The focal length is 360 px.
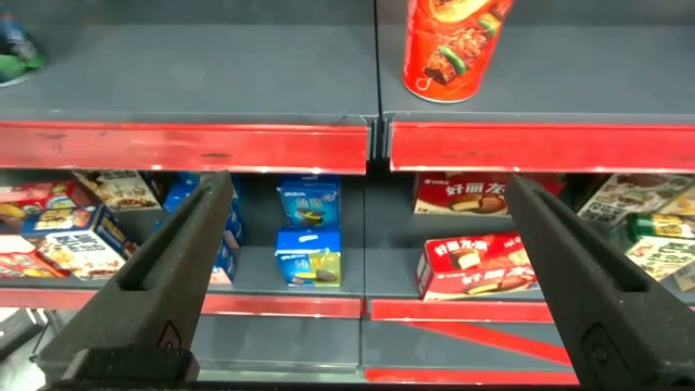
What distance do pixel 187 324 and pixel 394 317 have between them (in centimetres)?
59.8

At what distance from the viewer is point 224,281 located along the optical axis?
24.29 inches

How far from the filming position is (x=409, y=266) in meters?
0.66

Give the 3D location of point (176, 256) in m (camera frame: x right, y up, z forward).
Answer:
(-0.041, -0.015, 0.086)

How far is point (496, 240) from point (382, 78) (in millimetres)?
409

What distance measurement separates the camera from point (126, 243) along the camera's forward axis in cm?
60.1

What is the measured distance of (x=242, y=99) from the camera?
0.29m

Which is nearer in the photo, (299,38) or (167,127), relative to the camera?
(167,127)

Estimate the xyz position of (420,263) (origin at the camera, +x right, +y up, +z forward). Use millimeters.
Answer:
(130, -123, 625)

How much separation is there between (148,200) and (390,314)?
50.8cm

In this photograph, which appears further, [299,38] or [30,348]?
[30,348]

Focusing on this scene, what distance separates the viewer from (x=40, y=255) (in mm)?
582

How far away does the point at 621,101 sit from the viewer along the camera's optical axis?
29.6cm

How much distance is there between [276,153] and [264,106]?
0.04 metres

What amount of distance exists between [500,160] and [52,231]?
1.983ft

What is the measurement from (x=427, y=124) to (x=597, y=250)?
211 mm

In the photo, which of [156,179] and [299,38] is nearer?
[299,38]

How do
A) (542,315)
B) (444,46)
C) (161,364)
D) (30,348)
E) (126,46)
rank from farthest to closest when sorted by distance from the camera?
(30,348)
(542,315)
(126,46)
(444,46)
(161,364)

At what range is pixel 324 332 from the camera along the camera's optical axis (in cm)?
97.6

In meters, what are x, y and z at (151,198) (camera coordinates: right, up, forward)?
(-0.376, -0.010, 0.684)

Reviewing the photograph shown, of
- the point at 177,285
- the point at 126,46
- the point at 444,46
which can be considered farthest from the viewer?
the point at 126,46

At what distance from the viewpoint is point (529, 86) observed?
1.020 ft

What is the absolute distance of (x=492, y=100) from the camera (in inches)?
11.79
